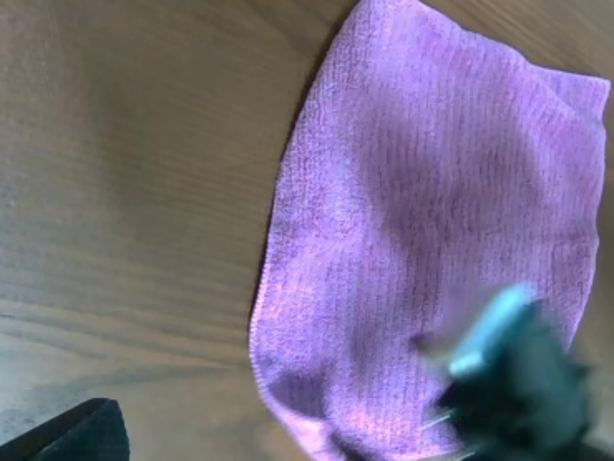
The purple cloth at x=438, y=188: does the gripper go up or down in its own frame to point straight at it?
down
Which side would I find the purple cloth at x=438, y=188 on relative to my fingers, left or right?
right
